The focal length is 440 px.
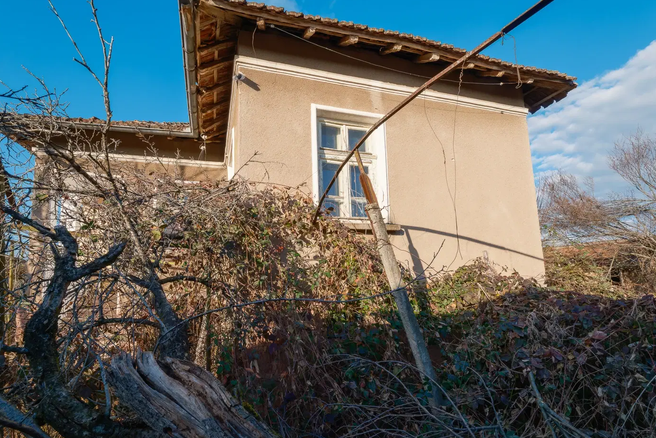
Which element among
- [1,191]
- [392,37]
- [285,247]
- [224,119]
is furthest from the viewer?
[224,119]

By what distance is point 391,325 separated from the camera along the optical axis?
14.4 ft

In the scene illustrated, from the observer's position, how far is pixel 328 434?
3624 millimetres

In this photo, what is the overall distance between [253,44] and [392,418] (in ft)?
15.0

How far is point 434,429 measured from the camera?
3.23 meters

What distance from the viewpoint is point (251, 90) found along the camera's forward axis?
17.9 ft

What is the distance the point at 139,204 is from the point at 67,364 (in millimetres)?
1539

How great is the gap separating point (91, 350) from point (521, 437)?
3075 millimetres

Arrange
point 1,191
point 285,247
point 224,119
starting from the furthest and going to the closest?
point 224,119, point 285,247, point 1,191

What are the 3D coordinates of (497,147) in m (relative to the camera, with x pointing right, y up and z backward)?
(2.61, 1.10, -6.79)

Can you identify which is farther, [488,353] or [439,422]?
[488,353]

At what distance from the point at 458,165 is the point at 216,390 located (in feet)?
17.0

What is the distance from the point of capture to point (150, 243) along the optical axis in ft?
13.8

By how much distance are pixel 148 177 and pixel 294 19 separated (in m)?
2.61

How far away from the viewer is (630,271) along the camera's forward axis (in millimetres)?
9507

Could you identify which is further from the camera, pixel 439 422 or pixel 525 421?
pixel 525 421

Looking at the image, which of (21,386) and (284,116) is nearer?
(21,386)

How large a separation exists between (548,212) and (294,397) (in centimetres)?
1519

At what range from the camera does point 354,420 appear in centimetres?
337

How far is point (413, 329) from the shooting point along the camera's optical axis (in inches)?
155

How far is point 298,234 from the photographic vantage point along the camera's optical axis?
16.5 feet

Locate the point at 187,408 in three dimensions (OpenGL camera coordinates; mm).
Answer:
(-651, -873, -2037)

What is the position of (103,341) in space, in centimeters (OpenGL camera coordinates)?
(-213, -116, -419)
